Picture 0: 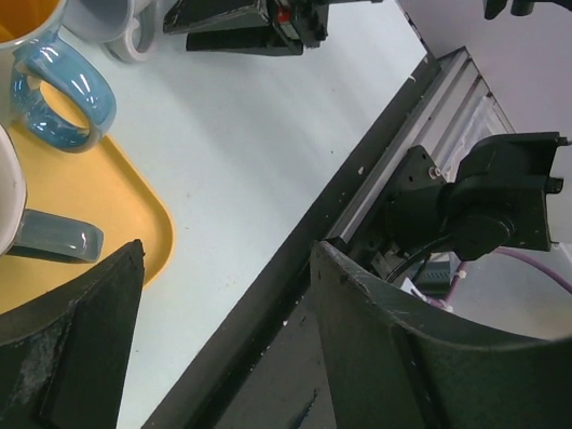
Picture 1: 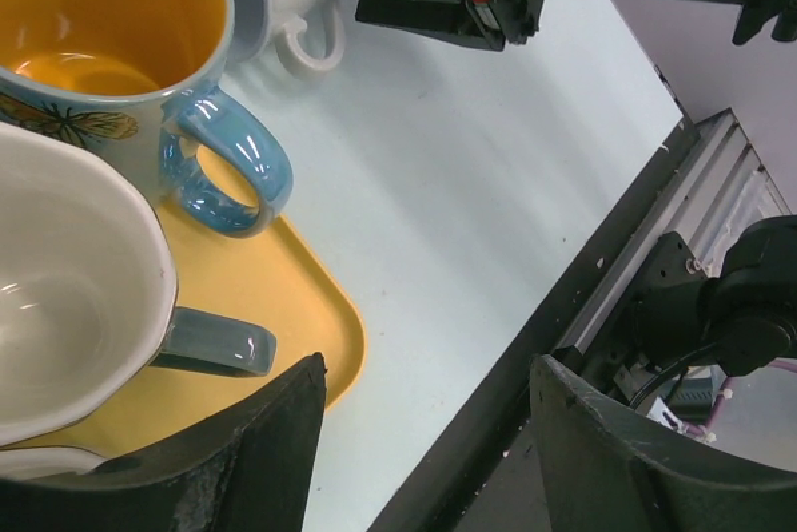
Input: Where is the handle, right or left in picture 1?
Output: Left
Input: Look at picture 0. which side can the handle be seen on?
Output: Left
